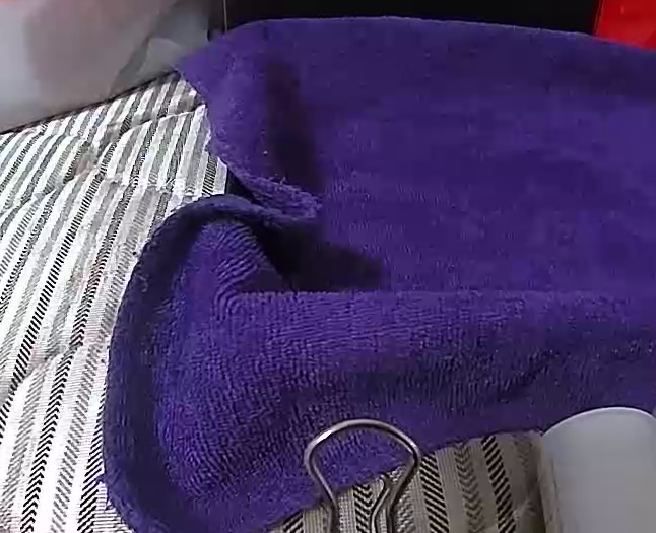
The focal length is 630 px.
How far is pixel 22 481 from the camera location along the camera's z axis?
5.26 inches

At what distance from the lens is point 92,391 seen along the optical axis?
156 mm

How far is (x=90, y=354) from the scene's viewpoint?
6.58 inches

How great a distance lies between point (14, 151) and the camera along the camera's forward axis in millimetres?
273

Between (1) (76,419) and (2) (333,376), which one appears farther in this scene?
(1) (76,419)

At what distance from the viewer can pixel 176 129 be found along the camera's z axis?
279mm

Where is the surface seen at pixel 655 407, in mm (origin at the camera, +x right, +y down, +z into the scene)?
(76, 30, 129)

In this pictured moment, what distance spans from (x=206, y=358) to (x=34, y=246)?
12.4 centimetres

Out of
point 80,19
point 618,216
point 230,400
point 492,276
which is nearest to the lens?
point 230,400

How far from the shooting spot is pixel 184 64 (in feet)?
0.876

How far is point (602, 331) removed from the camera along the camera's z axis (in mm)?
125

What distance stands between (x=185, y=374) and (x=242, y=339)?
15 millimetres

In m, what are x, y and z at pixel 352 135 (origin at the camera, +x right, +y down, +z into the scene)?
(0.010, -0.054, 0.251)

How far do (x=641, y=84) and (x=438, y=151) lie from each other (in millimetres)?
138

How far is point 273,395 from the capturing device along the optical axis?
121 mm

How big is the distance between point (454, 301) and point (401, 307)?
0.44 inches

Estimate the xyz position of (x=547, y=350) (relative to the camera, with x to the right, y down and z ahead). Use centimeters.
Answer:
(4.7, 1.7, 12.7)

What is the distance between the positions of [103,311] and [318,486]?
0.092 m

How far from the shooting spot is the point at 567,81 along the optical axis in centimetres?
29.0

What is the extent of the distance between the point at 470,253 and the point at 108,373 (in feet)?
0.380

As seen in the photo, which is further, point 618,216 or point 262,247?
point 618,216

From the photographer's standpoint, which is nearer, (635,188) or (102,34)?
(635,188)

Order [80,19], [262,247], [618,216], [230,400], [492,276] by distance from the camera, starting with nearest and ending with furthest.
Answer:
[230,400]
[262,247]
[492,276]
[618,216]
[80,19]
